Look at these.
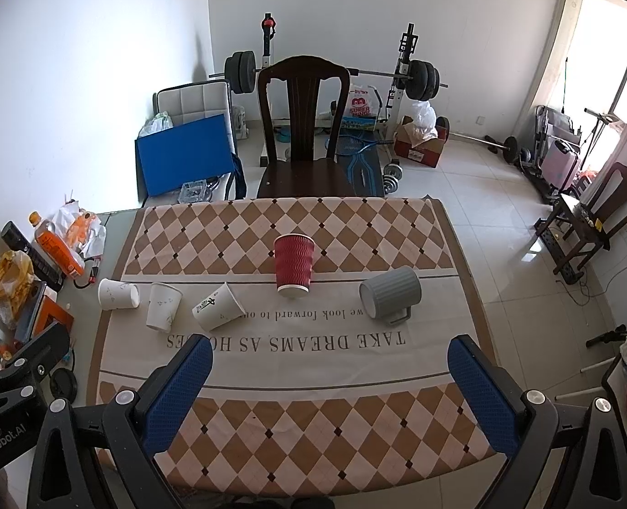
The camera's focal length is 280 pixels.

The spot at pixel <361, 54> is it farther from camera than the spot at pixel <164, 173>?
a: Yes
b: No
a: Yes
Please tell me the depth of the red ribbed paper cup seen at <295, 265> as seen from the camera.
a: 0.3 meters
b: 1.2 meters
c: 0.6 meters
c: 0.6 meters
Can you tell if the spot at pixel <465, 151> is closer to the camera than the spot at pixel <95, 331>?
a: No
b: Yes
a: No
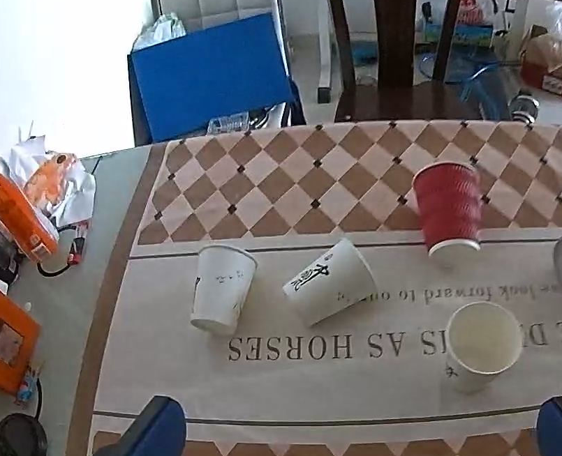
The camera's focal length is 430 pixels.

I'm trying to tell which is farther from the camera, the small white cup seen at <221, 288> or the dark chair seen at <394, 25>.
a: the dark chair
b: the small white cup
a: the dark chair
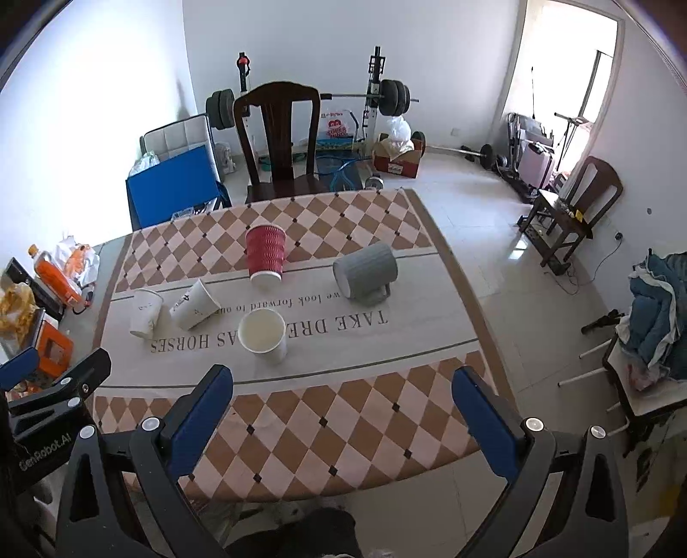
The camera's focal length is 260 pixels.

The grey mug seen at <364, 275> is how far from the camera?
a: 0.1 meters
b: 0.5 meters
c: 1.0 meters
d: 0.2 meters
b: 0.5 meters
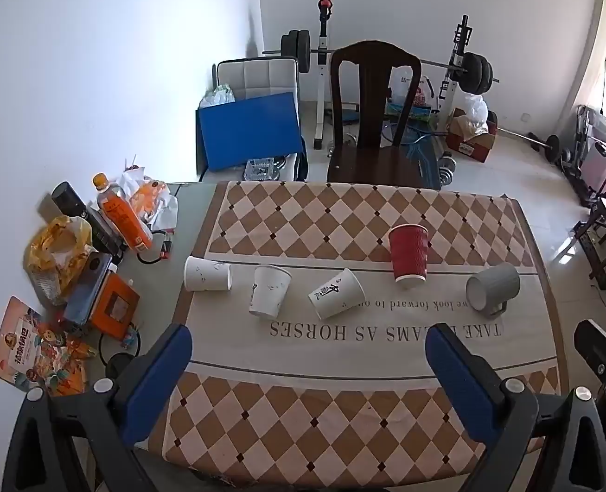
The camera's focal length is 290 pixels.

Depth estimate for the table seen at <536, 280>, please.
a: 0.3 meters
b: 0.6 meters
b: 0.6 meters
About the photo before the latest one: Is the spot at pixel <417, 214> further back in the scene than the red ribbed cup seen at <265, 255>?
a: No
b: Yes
b: Yes
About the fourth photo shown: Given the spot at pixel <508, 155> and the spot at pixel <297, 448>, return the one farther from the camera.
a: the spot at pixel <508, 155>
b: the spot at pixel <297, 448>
a: the spot at pixel <508, 155>
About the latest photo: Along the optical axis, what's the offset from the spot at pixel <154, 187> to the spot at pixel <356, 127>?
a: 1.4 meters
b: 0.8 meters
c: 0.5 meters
a: 1.4 meters
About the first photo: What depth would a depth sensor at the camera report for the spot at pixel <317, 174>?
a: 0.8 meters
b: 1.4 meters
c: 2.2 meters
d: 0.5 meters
b: 1.4 meters
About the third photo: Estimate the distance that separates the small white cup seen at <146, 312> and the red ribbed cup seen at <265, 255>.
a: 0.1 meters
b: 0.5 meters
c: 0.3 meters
c: 0.3 meters
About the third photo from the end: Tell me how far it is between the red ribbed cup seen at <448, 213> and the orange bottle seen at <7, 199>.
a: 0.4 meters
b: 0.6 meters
b: 0.6 meters
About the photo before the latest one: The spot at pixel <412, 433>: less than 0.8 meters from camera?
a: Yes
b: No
a: Yes
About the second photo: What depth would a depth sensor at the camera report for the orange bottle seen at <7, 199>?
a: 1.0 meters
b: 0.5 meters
b: 0.5 meters
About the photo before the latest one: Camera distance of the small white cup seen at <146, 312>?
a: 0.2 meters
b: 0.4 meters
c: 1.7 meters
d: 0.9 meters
b: 0.4 meters
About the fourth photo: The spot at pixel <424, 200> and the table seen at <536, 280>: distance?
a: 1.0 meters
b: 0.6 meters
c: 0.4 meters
c: 0.4 meters
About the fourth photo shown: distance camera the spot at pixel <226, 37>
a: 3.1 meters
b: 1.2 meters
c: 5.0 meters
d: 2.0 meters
b: 1.2 meters
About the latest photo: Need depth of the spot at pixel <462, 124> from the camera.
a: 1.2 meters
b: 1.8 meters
b: 1.8 meters
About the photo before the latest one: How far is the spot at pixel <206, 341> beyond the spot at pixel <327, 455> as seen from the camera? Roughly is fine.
0.1 meters
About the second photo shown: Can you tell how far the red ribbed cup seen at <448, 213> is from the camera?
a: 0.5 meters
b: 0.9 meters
a: 0.5 meters
